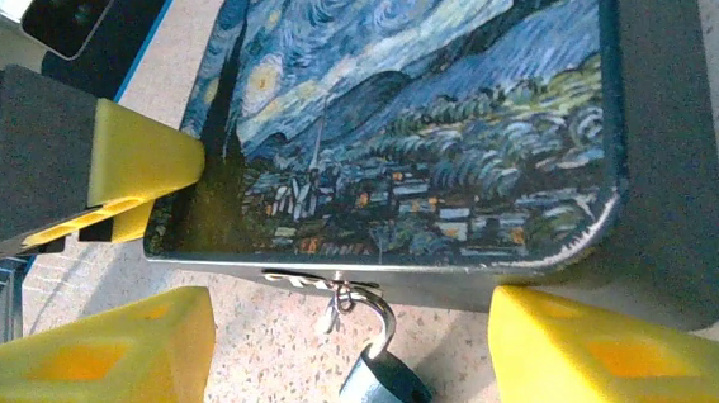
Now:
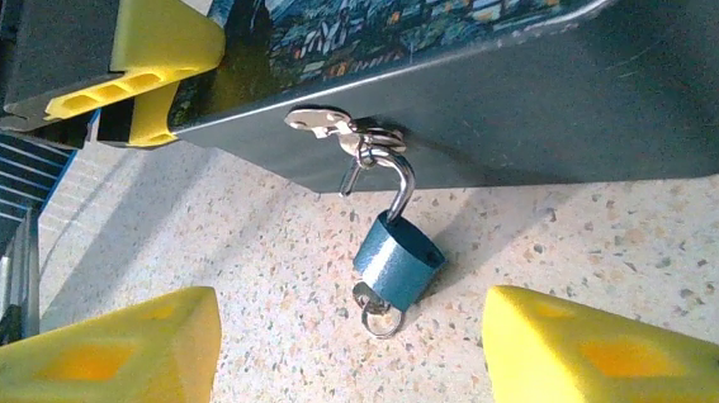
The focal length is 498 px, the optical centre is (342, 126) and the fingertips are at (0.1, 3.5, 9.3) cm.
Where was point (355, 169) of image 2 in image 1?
[333, 316]
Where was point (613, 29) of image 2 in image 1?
[580, 276]
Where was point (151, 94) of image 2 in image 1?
[130, 211]
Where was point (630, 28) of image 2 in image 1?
[602, 269]
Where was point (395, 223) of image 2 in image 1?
[378, 364]
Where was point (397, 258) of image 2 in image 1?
[383, 399]
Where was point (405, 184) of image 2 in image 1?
[385, 329]
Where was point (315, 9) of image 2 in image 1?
[285, 159]
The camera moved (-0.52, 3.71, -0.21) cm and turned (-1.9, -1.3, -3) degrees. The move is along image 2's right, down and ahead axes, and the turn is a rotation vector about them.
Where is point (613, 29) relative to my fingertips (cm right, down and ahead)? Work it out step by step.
Match in image 1: (580, 276)
Lens distortion: small
Without the rotation = (580, 276) rotated by (1.9, 1.3, 3) degrees = (584, 272)
Shift in y = 272 - 29 = 243 px
Pixels from centre = 272 - 126 = 146 px
Depth = (focal length * move down - pixels from centre * move ahead) / shift = (498 * 3.71 - 146 * (-0.21)) / 243 = (1847.58 - (-30.66)) / 243 = 1878.24 / 243 = 7.7 cm
Right of the camera = (x - centre x) * depth / focal length = (613 - 342) * 7.7 / 498 = 4.2 cm
Down from the camera = (y - centre y) * depth / focal length = (29 - 126) * 7.7 / 498 = -1.5 cm
From the fingertips = (right, down, depth) - fingertips = (4.2, -1.5, 7.7) - (0.1, 3.5, 9.3) = (4.1, -5.0, -1.6) cm
Would the fingertips close on that exact spot? no
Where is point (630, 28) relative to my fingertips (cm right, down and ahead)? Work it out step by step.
Match in image 1: (602, 269)
Lens distortion: small
Without the rotation = (602, 269) rotated by (1.9, 1.3, 3) degrees = (607, 267)
Shift in y = 267 - 28 = 239 px
Pixels from centre = 267 - 126 = 141 px
Depth = (focal length * move down - pixels from centre * move ahead) / shift = (498 * 3.71 - 141 * (-0.21)) / 239 = (1847.58 - (-29.61)) / 239 = 1877.19 / 239 = 7.9 cm
Right of the camera = (x - centre x) * depth / focal length = (630 - 342) * 7.9 / 498 = 4.6 cm
Down from the camera = (y - centre y) * depth / focal length = (28 - 126) * 7.9 / 498 = -1.6 cm
From the fingertips = (right, down, depth) - fingertips = (4.6, -1.6, 7.9) - (0.1, 3.5, 9.3) = (4.5, -5.1, -1.4) cm
Would the fingertips close on that exact spot? no
